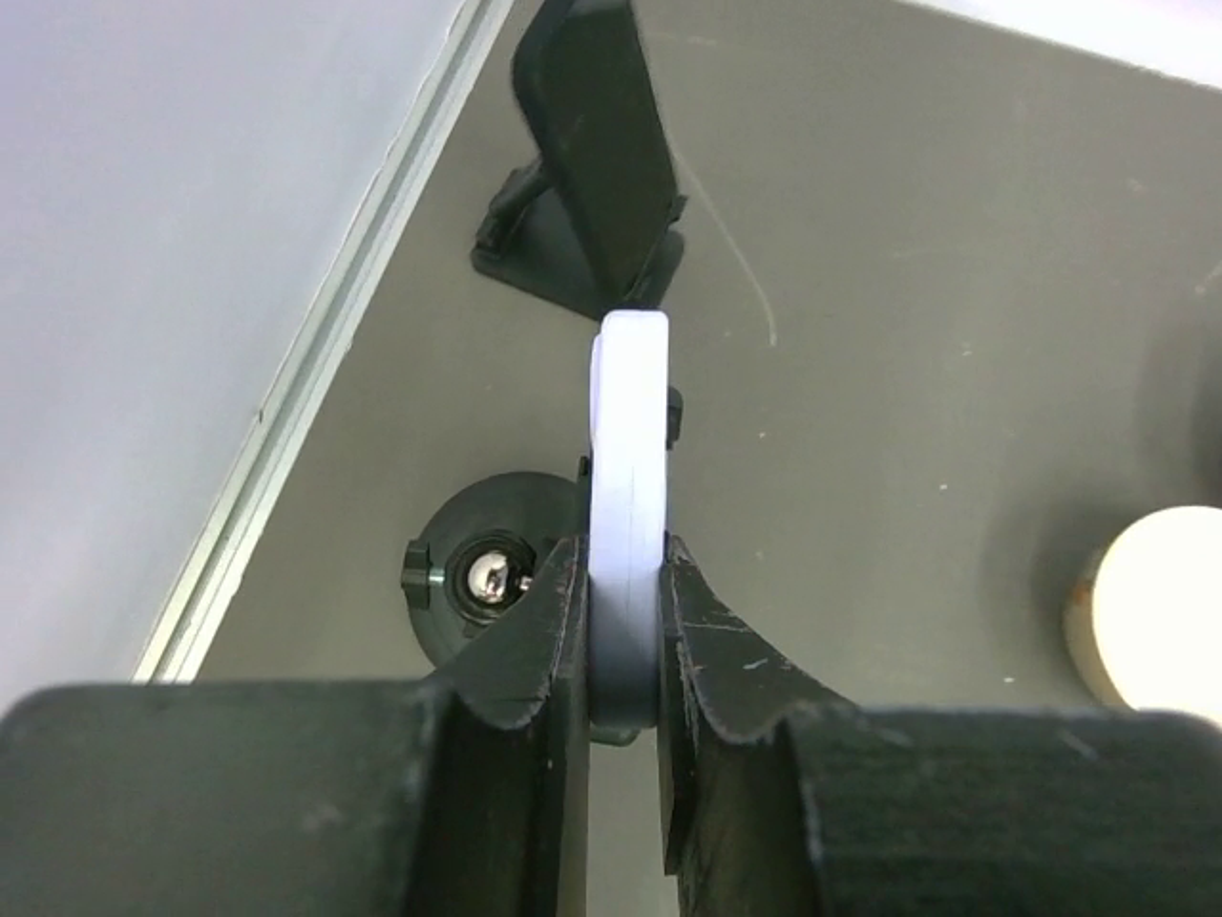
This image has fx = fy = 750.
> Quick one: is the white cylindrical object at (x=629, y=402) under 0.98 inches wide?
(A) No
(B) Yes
(B) Yes
